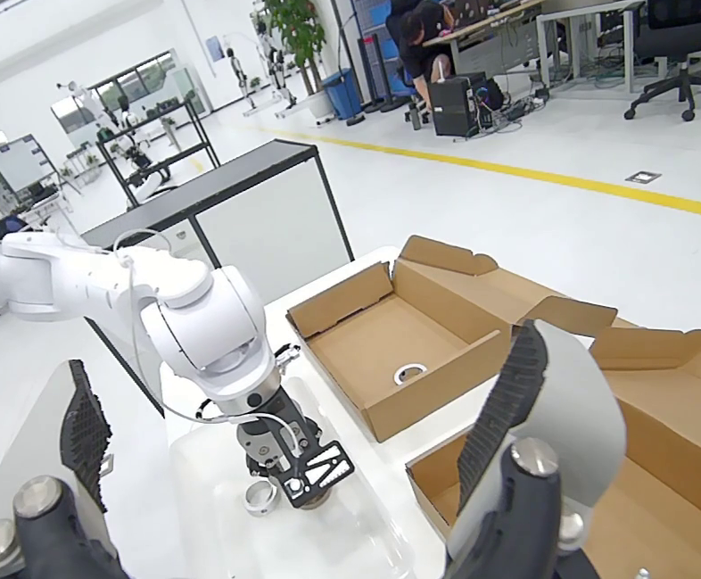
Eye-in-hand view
Report the depth value at the surface at [591, 289]. In feet, please.
Answer:
5.9
Which is closer: the surface at [581, 289], the surface at [243, 383]?
Answer:
surface at [243, 383]
What distance is the surface at [387, 189] from the camera at in feet?
Answer:
11.3
Estimate how far from the lens the surface at [530, 544] is. In feet, please.
Answer:
0.2
i need the depth for the surface at [550, 243]
In feet, please.
Answer:
7.1
